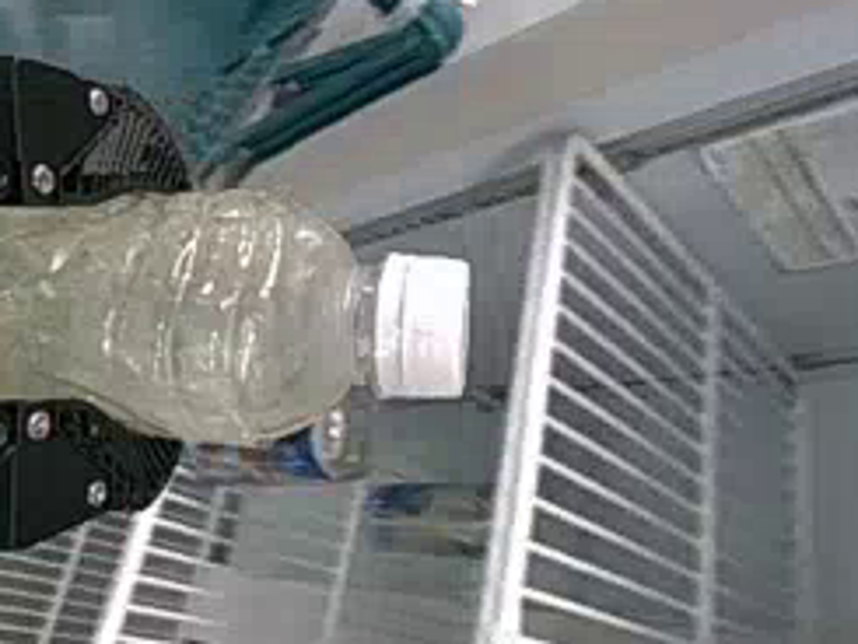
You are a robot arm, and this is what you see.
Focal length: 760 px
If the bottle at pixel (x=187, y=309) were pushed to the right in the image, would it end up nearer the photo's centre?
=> yes
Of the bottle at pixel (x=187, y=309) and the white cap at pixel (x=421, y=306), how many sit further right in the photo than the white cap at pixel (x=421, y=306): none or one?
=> none
